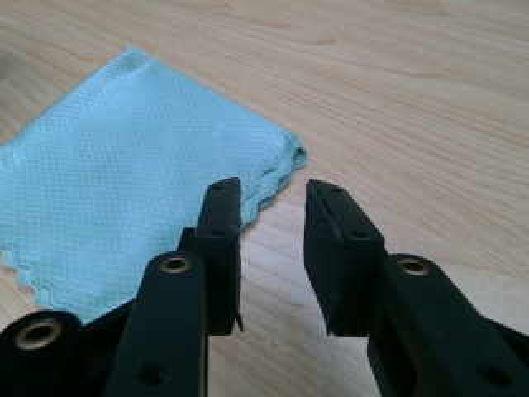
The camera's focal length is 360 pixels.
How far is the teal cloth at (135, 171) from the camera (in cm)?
16.5
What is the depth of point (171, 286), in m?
0.07
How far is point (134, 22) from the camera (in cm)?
24.8
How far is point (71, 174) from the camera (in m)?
0.17
